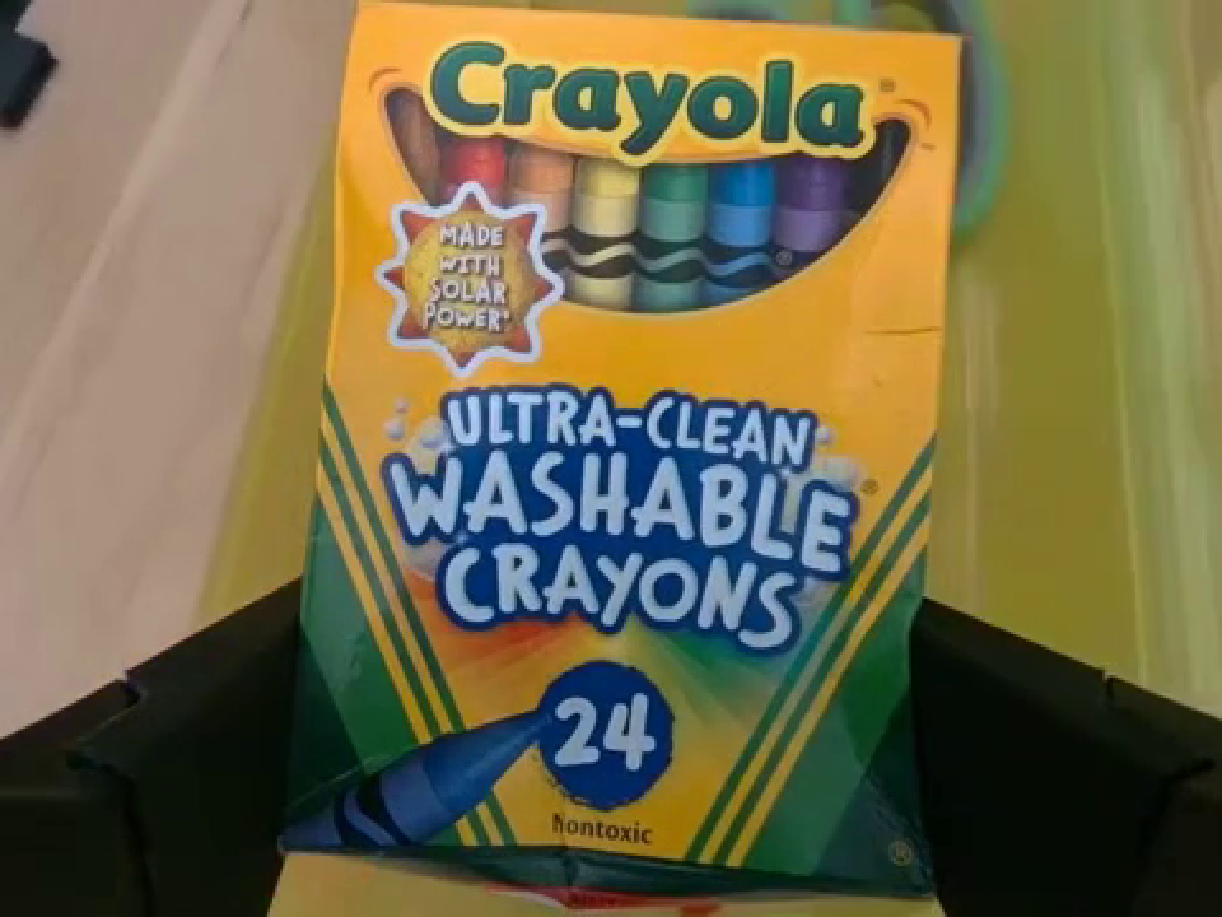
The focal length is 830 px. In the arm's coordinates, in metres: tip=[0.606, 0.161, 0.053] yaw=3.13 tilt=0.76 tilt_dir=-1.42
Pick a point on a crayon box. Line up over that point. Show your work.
Crayon box: pixel (630, 436)
Going straight down, the gripper lands at: (599, 602)
Offset right in the picture ≈ 0.005 m
Offset up in the picture ≈ 0.013 m
Picture right, in the arm's axes = (cos(yaw), sin(yaw)) = (cos(3.13), sin(3.13)) = (-1.000, 0.012)
Picture up, in the arm's axes = (-sin(yaw), cos(yaw)) = (-0.012, -1.000)
Move = offset right * picture right + offset up * picture up = 0.005 * (-1.000, 0.012) + 0.013 * (-0.012, -1.000) = (-0.005, -0.013) m
New position = tip + move = (0.606, 0.161) + (-0.005, -0.013) = (0.601, 0.148) m
Length of the move = sqrt((-0.005)^2 + (-0.013)^2) = 0.014 m
Lined up to begin with (within 0.02 m)? 0.014 < 0.02, so yes
